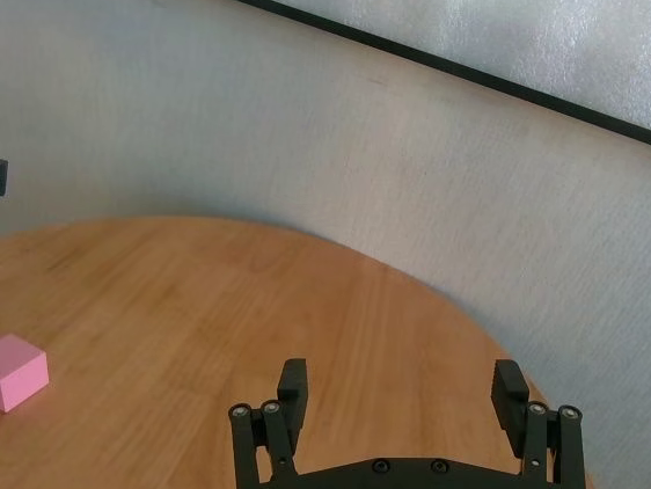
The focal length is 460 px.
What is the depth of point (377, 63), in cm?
48.8
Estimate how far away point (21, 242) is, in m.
0.430
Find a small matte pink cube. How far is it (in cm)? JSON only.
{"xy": [24, 373], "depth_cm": 29.2}
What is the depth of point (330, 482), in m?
0.105
